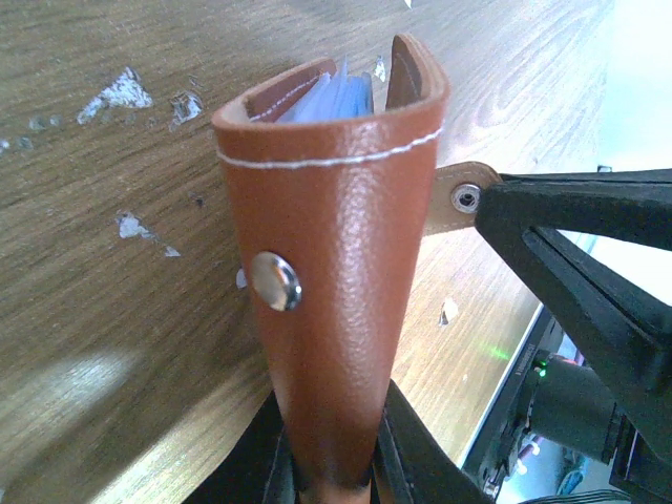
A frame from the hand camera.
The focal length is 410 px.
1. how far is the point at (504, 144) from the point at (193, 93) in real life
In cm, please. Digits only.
17.8
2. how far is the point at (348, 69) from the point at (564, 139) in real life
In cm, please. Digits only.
25.6
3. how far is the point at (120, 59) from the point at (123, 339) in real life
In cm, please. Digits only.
5.1
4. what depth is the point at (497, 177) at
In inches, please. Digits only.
4.7
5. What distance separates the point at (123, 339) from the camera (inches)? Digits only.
3.1
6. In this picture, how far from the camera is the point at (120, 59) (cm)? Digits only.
7.0
